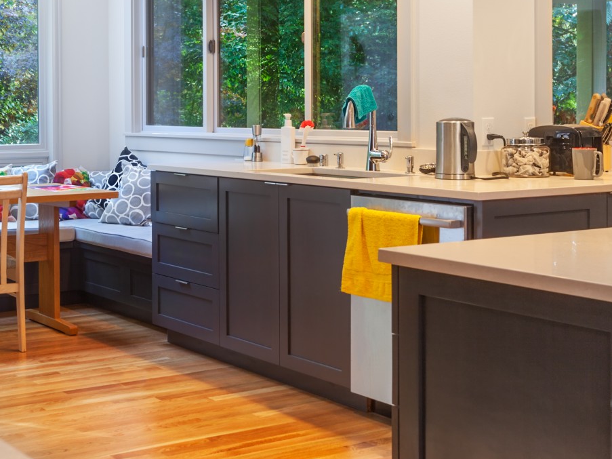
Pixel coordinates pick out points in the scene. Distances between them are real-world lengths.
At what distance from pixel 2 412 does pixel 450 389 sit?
243 cm

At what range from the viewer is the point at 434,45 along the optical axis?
4482 millimetres

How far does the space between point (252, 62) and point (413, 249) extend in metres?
3.79

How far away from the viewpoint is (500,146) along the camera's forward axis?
4.42 m

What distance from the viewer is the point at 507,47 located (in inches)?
176

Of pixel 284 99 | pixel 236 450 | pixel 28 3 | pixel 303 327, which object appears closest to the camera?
pixel 236 450

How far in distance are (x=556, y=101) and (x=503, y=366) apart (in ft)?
10.0

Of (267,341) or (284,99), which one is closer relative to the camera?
(267,341)

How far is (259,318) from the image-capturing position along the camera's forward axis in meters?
4.56

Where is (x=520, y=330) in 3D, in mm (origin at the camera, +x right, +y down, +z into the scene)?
(383, 179, 1892)

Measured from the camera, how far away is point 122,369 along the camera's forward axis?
185 inches

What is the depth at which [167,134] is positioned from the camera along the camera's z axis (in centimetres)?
640

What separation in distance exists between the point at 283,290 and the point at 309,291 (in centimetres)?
17

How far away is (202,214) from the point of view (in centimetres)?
488

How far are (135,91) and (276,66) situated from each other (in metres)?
1.49

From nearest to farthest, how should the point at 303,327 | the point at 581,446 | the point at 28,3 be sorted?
the point at 581,446, the point at 303,327, the point at 28,3

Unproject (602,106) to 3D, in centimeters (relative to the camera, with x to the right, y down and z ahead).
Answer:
(129, -55, 456)

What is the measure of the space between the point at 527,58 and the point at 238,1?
6.36 ft

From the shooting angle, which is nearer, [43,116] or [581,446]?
[581,446]

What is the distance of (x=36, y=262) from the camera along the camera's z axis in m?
5.74

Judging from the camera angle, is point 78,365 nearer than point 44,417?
No

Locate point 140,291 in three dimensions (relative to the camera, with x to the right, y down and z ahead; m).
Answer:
(-0.94, 0.36, 5.74)

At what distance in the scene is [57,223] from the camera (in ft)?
17.7
